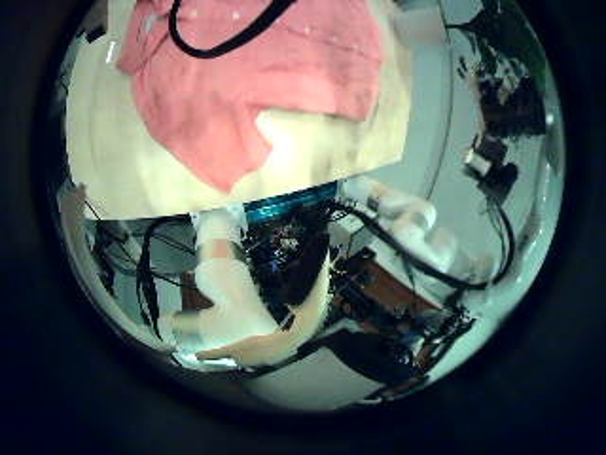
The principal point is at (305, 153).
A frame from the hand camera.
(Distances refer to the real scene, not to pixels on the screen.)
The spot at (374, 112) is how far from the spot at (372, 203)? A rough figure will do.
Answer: 29 cm
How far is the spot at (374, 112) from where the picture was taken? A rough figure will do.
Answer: 44 cm
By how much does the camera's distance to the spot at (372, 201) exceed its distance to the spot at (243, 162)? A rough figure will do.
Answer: 14 cm
